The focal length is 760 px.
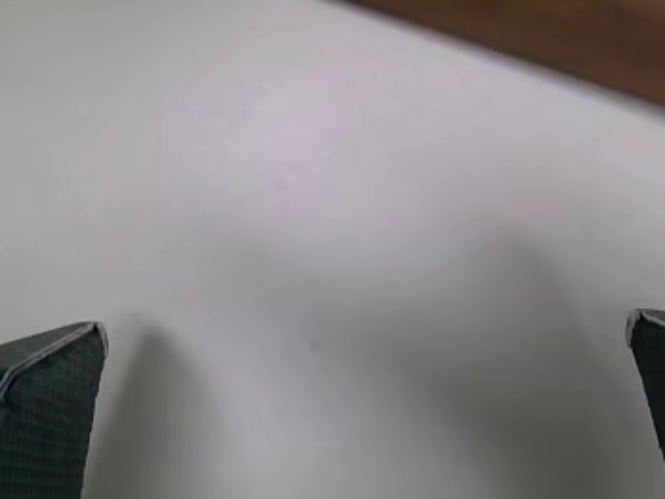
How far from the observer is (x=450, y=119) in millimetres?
141

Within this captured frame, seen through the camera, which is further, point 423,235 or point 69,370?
point 423,235

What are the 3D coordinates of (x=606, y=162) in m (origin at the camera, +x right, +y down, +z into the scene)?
(0.048, -0.015, 0.134)

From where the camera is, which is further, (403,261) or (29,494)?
(403,261)

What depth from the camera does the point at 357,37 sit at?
0.154m

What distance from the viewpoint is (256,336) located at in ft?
0.384

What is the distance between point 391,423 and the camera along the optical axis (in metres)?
0.108

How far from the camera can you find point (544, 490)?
0.101 m

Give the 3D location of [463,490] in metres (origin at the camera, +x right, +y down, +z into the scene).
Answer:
(0.018, 0.033, 0.102)

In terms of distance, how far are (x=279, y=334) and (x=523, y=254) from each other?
42mm

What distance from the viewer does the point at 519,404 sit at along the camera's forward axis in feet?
0.357

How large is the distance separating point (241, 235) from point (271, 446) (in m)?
0.038

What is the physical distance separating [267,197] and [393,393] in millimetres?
43

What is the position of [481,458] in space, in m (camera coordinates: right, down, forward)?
(0.021, 0.029, 0.105)

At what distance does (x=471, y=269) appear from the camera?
0.122 metres

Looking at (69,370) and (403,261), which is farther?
(403,261)

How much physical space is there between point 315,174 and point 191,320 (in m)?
0.035

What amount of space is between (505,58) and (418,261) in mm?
52

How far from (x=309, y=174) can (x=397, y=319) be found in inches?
1.30

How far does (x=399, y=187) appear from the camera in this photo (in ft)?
0.437

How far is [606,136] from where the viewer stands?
0.453 feet
